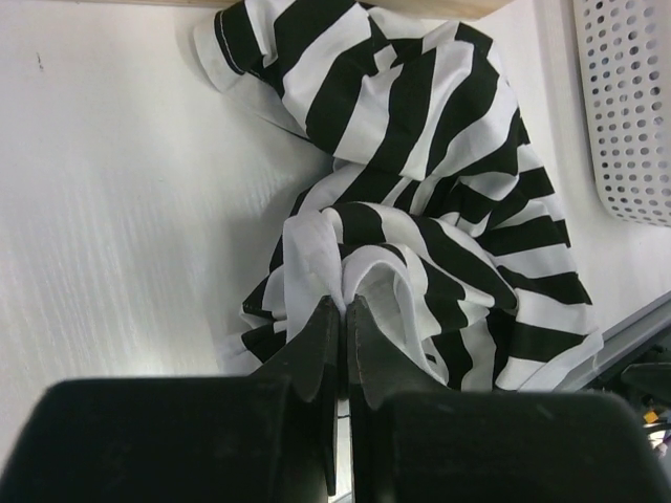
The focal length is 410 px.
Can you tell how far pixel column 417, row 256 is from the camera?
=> 19.2 centimetres
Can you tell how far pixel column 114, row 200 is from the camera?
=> 19.5 centimetres
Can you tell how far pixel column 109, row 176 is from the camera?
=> 19.4 centimetres
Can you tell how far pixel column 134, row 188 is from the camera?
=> 19.9 centimetres
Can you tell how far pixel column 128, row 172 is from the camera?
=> 19.8 centimetres
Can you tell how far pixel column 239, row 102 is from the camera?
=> 22.3 centimetres
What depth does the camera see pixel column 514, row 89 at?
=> 33.6 centimetres
